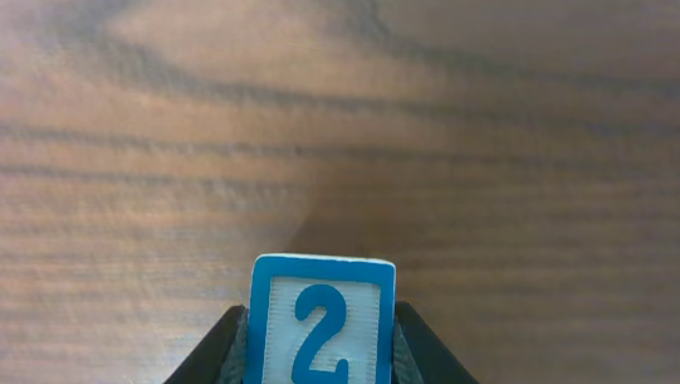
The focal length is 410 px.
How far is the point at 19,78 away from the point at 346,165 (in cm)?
11.4

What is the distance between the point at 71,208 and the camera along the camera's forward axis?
121mm

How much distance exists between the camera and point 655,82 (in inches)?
4.63

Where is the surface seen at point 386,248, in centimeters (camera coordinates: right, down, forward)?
(1.3, 1.6, 11.5)

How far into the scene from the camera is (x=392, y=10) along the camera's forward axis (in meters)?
0.125

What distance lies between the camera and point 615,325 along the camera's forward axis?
109mm

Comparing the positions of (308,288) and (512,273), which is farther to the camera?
(512,273)

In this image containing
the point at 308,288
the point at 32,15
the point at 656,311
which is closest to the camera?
the point at 308,288

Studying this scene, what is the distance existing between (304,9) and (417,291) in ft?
0.299

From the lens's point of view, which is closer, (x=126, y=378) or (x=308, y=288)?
(x=308, y=288)

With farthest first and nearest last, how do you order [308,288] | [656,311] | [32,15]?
1. [32,15]
2. [656,311]
3. [308,288]

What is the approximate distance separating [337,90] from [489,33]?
48 mm

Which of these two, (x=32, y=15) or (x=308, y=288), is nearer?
(x=308, y=288)

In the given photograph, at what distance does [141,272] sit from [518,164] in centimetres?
11.3

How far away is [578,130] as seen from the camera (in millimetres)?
117

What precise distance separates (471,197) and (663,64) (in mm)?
65

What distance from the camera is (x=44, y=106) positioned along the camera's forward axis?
12.7 centimetres

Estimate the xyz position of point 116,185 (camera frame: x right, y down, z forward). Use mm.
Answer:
(-69, -2, 121)

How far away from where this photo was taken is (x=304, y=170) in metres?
0.119

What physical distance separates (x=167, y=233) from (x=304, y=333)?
6.1 centimetres

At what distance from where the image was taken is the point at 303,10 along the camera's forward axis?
0.127 meters

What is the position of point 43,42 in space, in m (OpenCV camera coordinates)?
(-0.101, -0.051, 0.130)

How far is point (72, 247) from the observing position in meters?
0.119
